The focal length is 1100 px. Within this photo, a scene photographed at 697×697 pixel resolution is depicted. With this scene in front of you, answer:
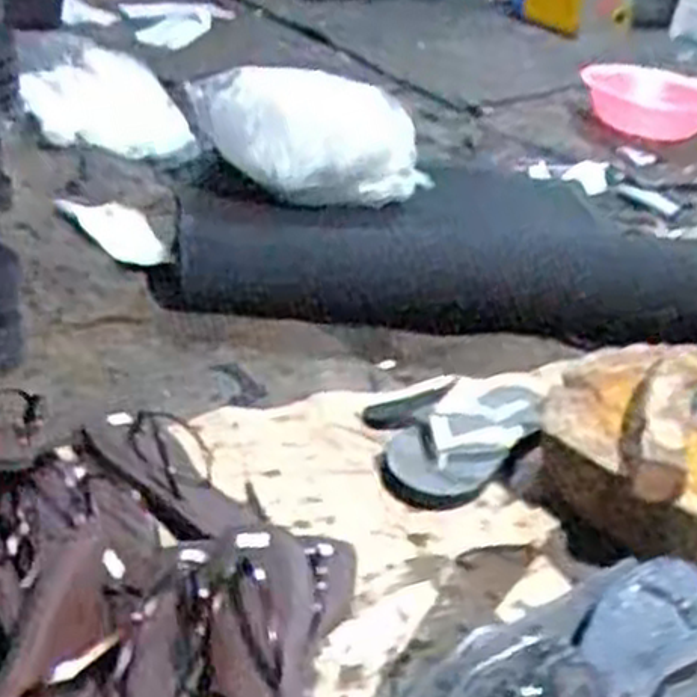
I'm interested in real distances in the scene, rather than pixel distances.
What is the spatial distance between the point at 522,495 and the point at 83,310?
61.0 cm

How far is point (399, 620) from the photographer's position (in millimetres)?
947

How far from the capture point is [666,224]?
194.8 centimetres

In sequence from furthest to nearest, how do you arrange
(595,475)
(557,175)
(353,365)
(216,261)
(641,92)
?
(641,92), (557,175), (216,261), (353,365), (595,475)

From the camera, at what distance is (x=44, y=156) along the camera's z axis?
180.4 cm

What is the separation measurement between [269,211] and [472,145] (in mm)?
638

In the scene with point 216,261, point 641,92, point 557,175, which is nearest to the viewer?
point 216,261

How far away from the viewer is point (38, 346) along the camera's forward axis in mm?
1270

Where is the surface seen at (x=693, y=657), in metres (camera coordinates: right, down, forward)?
(0.267, 0.238, 0.866)

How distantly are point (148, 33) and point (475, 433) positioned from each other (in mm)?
1756

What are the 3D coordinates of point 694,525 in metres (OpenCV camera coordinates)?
(0.305, 0.155, 0.977)

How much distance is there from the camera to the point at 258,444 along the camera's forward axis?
117.2 centimetres

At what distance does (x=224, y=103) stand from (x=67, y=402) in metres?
0.723

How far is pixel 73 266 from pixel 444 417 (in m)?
0.580

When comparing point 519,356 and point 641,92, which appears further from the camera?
point 641,92

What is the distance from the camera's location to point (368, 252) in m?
1.699

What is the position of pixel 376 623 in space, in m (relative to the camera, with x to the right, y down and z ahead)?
(0.024, 0.231, 0.940)

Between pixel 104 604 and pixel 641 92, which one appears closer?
pixel 104 604

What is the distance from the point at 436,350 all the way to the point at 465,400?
20.7cm

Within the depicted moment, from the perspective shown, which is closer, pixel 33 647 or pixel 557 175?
pixel 33 647

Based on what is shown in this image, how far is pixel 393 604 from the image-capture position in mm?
963

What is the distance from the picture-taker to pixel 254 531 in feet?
3.052

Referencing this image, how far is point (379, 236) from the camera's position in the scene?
5.572ft
